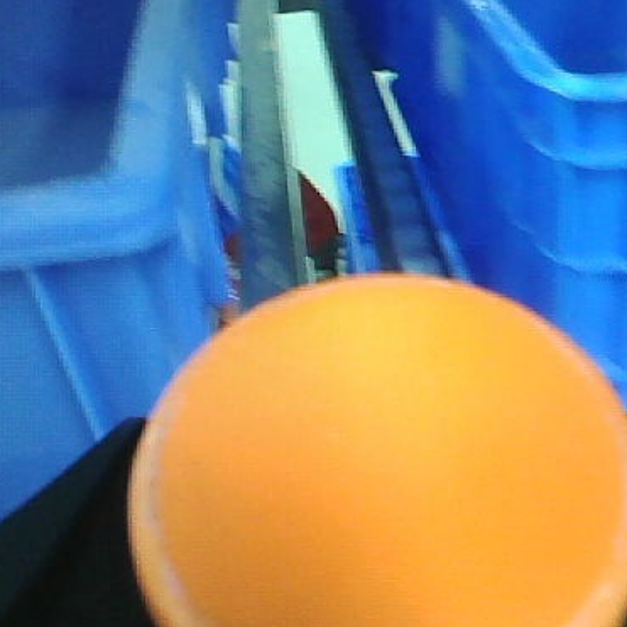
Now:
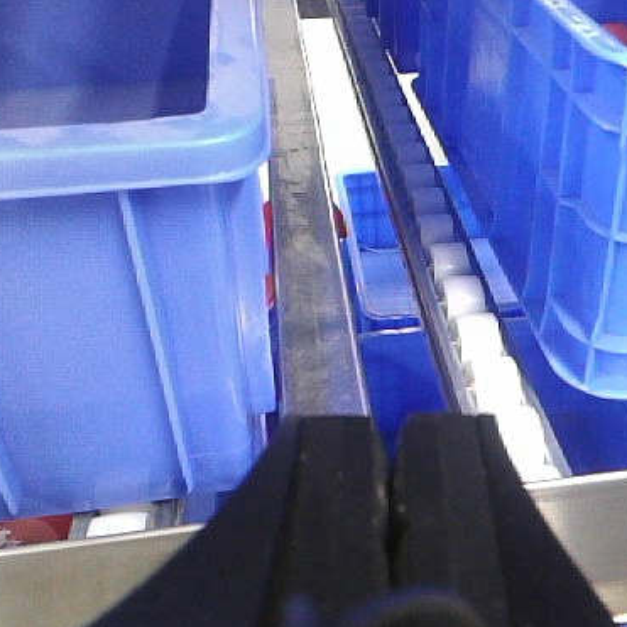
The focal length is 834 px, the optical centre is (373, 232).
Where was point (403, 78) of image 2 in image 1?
[379, 76]
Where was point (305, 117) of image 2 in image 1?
[274, 127]
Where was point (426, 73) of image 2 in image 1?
[400, 73]
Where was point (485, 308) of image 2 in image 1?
hidden
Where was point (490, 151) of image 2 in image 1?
[457, 162]
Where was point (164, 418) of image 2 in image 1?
hidden
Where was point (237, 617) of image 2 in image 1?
on the gripper
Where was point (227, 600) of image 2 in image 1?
on the gripper
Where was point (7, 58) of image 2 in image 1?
out of view
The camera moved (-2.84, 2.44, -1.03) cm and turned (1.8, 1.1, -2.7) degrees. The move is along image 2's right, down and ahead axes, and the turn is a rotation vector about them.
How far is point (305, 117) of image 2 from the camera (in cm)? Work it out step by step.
Same point in image 1: (274, 127)
Lens distortion: small
With the camera's turn undone = (274, 127) rotated by (-1.8, -1.1, 2.7) degrees = (263, 148)
Parallax in x = 263 − 305 = -42 px
Pixels from centre = 263 − 373 = -110 px
Depth = (focal length × move right − pixels from centre × move ahead) / parallax = (834 × (-2.84) − (-110) × (-1.03)) / (-42) = (-2368.56 − 113.3) / (-42) = -2481.86 / (-42) = 59.1 cm
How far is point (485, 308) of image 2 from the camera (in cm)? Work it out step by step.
Same point in image 1: hidden, so can't triangulate
Estimated depth ≈ 45.6 cm
